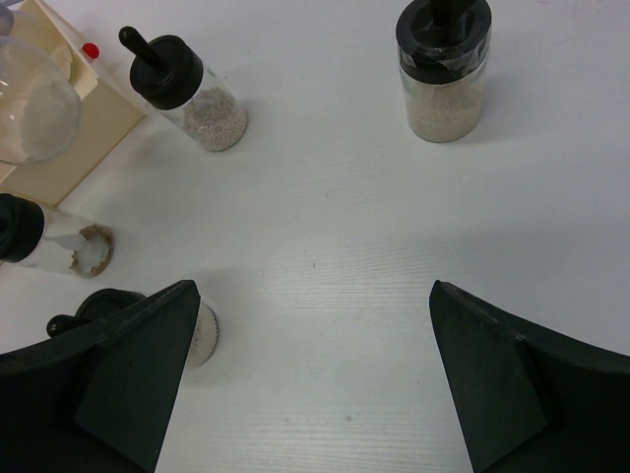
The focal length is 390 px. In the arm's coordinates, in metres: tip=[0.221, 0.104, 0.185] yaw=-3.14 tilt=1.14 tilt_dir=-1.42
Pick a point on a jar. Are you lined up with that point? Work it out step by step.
Jar: pixel (42, 236)
Where the gripper would land if it went straight down: (385, 316)
Offset right in the image ≈ -0.300 m
Offset up in the image ≈ 0.071 m
Image right, in the arm's axes = (cos(yaw), sin(yaw)) = (cos(-3.14), sin(-3.14)) = (-1.000, -0.002)
Image up, in the arm's axes = (-sin(yaw), cos(yaw)) = (0.002, -1.000)
Move = offset right × image right + offset up × image up = -0.300 × (-1.000, -0.002) + 0.071 × (0.002, -1.000) = (0.300, -0.070) m
Goal = tip + move = (0.221, 0.104) + (0.300, -0.070) = (0.521, 0.034) m
Length of the move = √(0.300² + (-0.070)²) = 0.308 m
Lined up (within 0.02 m)? 0.308 ≥ 0.02, so no
